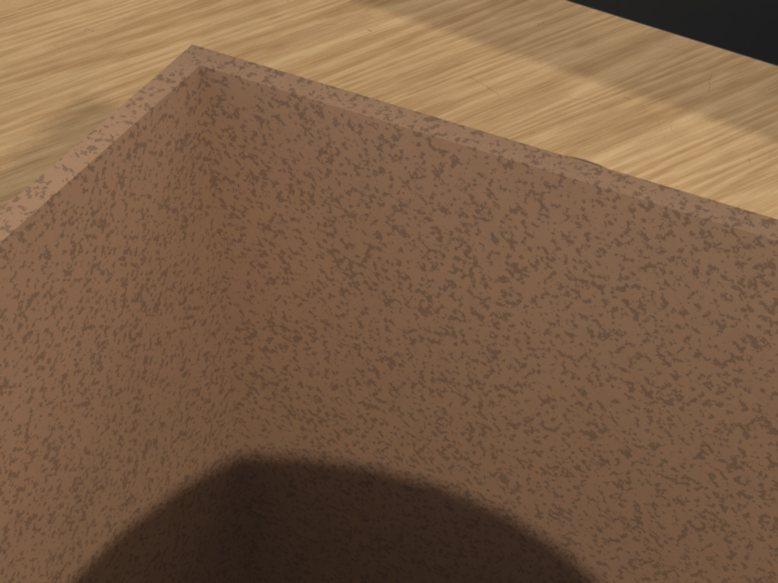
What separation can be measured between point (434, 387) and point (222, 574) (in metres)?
0.110

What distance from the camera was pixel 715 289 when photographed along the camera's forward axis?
0.353 m

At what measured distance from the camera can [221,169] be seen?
0.407 metres

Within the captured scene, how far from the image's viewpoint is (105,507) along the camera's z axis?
1.356 feet

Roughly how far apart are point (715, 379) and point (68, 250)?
14.3 cm

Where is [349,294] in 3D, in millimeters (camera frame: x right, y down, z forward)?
(-10, 1, 411)

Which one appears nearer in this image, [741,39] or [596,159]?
[741,39]

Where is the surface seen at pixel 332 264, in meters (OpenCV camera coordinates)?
(-0.014, -0.007, 0.407)

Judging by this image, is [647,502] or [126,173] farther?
[647,502]

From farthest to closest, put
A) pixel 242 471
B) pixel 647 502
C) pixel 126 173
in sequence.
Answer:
pixel 242 471 > pixel 647 502 > pixel 126 173

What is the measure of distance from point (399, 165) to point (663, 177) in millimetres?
360

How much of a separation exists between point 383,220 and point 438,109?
374mm

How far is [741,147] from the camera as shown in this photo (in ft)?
2.402

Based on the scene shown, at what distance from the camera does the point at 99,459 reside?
0.404 meters

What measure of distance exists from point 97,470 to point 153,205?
6.7 cm

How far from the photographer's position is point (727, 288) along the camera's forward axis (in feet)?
1.151

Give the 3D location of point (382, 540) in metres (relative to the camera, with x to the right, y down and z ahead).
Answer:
(-0.002, 0.069, 0.465)

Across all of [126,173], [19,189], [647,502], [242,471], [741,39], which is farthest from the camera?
[19,189]

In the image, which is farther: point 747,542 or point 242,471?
point 242,471

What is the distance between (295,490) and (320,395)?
0.043 m

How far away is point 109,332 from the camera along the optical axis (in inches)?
15.33

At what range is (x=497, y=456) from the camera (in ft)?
1.377

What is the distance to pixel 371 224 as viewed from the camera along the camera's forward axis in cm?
39.2
